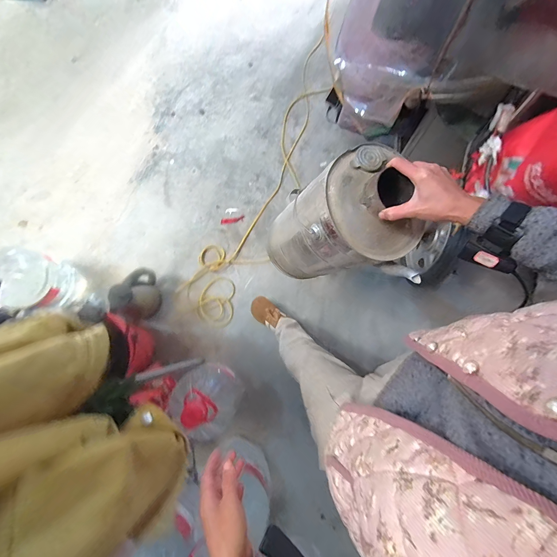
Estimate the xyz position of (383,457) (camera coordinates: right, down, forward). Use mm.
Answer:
(92, 158, 245)

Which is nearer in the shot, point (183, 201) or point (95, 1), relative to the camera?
point (183, 201)

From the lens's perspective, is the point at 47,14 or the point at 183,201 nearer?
the point at 183,201

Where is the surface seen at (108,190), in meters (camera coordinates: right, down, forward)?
(-0.842, -0.434, 1.377)

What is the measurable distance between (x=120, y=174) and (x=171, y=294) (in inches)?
27.11

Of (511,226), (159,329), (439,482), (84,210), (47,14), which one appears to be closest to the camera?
(439,482)

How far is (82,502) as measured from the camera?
31.1 centimetres

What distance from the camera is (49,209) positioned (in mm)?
1337

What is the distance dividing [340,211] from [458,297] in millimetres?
933

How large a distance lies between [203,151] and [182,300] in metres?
0.751

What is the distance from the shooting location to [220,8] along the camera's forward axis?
1613 millimetres

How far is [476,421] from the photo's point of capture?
9.14 inches

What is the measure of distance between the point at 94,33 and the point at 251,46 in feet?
2.863

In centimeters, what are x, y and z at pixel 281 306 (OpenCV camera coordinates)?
(1.3, 12.8, 127.5)

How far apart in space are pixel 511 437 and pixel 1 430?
1.628 ft

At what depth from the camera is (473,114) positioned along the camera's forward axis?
828 mm

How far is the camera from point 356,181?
483 mm

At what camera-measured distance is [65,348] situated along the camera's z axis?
44.8cm

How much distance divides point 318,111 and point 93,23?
4.441ft

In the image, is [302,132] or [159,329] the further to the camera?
[302,132]

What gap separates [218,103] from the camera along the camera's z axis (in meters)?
1.461

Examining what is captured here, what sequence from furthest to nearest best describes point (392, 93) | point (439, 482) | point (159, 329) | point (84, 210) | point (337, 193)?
point (84, 210) → point (159, 329) → point (392, 93) → point (337, 193) → point (439, 482)

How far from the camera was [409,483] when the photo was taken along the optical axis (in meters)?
0.203
